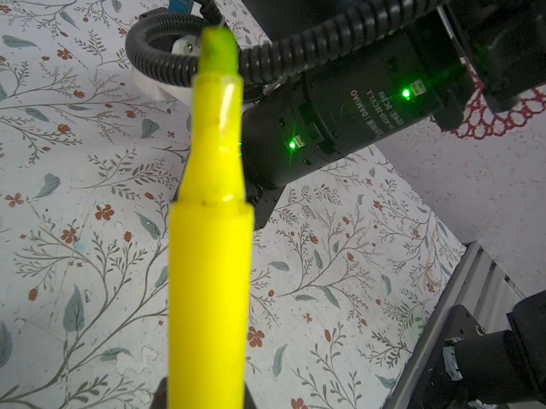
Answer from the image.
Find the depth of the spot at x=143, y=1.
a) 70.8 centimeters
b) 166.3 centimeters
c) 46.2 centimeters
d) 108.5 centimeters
c)
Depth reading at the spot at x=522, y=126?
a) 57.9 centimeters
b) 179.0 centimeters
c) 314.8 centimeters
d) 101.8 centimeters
a)
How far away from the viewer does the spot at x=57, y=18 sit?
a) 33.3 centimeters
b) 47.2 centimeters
a)
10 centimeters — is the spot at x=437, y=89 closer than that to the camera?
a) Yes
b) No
b)
